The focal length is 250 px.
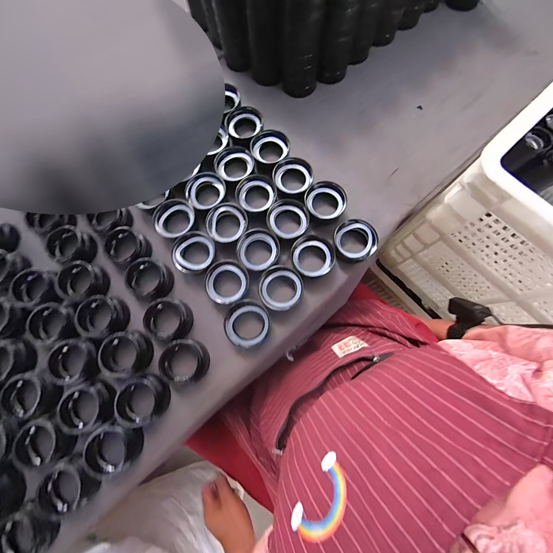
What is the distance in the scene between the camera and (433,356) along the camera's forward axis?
0.845 ft

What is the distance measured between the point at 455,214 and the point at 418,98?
26.5 cm

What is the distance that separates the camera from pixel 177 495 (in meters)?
0.792

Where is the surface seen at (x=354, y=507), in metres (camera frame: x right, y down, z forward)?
(0.062, 0.182, 0.196)

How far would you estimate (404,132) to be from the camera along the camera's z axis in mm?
491

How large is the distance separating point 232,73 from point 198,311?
1.608 feet

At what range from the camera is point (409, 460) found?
194mm

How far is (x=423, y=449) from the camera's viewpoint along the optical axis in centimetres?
19.2

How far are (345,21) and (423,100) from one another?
0.210 m

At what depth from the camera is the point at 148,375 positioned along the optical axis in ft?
1.204

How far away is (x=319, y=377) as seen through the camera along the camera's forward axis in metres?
0.373

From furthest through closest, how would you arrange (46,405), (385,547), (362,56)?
(362,56)
(46,405)
(385,547)

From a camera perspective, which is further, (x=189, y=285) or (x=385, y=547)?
(x=189, y=285)

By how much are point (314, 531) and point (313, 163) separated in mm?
499

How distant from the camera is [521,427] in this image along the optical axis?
0.551 feet

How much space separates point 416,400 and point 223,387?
0.851 feet

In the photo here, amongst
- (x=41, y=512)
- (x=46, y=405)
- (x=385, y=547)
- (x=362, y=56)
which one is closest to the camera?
(x=385, y=547)

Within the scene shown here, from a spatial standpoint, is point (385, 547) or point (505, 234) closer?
point (385, 547)

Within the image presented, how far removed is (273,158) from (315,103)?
16.2 cm

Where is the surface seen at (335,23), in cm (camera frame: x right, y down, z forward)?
(9.8, -41.9, 41.3)

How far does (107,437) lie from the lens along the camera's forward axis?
35.4 cm

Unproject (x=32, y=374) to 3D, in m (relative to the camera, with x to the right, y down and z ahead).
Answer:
(-0.350, 0.140, 0.357)

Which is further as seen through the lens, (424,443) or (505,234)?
(505,234)
